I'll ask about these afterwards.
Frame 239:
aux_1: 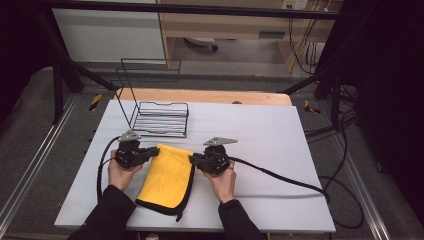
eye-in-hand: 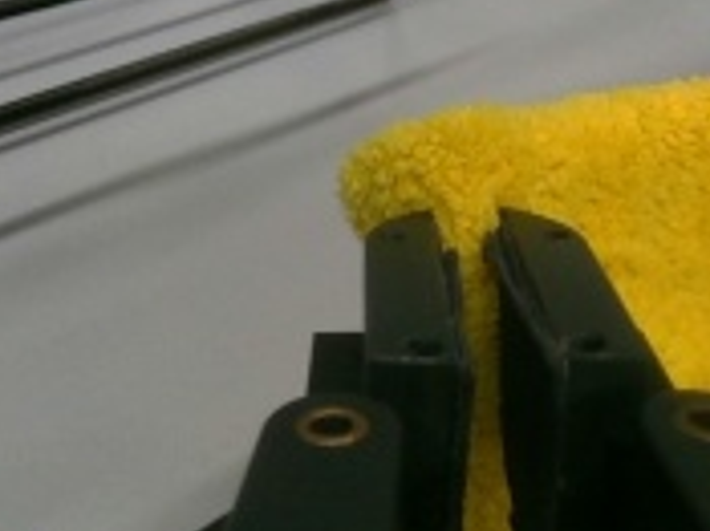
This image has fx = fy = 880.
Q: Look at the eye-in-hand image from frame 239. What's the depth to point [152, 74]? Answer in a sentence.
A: The z-distance from the camera to point [152, 74] is 20.2cm.
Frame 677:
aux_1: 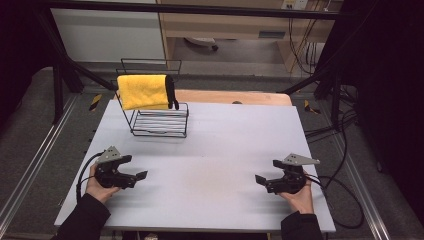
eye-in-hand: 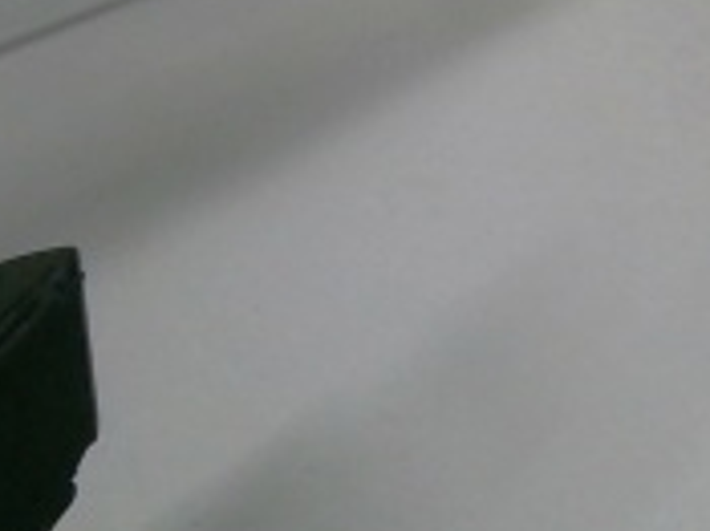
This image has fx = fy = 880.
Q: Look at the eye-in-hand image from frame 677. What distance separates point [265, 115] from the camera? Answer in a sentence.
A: Seen from the camera, point [265, 115] lies at a depth of 18.7cm.
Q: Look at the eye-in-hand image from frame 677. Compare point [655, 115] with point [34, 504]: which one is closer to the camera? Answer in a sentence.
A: Between point [655, 115] and point [34, 504], the lens is nearest to point [34, 504].
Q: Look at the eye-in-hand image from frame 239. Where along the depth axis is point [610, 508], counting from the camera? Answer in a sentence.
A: Along the camera's viewing axis, point [610, 508] is 7.6cm out.
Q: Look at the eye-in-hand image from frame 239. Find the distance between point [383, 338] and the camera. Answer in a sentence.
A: Point [383, 338] is at a depth of 7.9cm.
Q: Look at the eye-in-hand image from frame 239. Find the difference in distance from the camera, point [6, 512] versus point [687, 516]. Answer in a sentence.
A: From the camera, point [6, 512] is more distant than point [687, 516] by 8.5cm.
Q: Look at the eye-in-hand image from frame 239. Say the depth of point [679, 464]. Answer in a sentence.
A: The depth of point [679, 464] is 6.4cm.
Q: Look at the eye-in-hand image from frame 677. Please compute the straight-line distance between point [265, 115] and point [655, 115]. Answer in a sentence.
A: Between point [265, 115] and point [655, 115], the distance is 8.8cm.
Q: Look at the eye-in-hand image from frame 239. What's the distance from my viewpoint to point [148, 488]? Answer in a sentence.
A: The camera sees point [148, 488] at a depth of 15.2cm.
